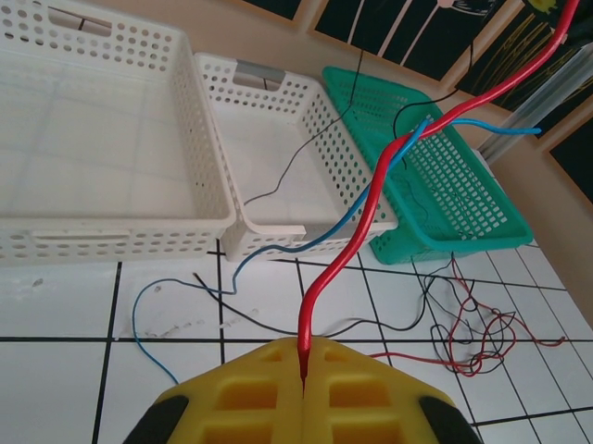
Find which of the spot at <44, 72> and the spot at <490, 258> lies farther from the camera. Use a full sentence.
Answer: From the camera's viewpoint, the farther of the spot at <44, 72> and the spot at <490, 258> is the spot at <490, 258>.
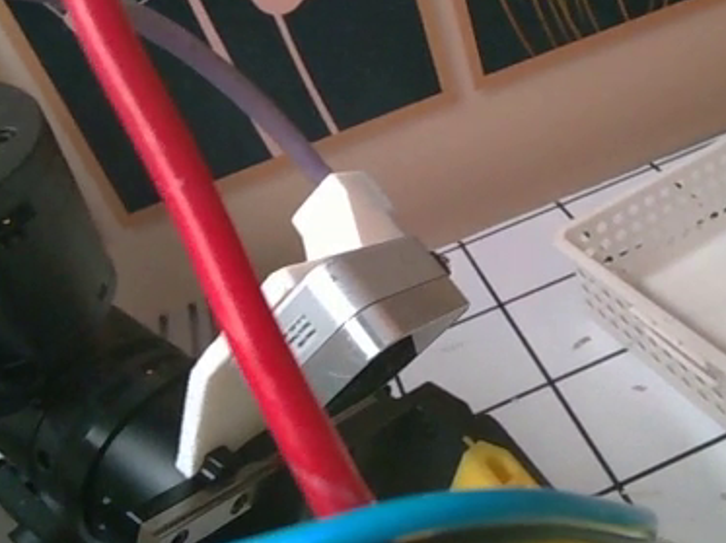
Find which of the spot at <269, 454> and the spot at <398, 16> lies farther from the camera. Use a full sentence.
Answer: From the camera's viewpoint, the farther of the spot at <269, 454> and the spot at <398, 16> is the spot at <398, 16>.
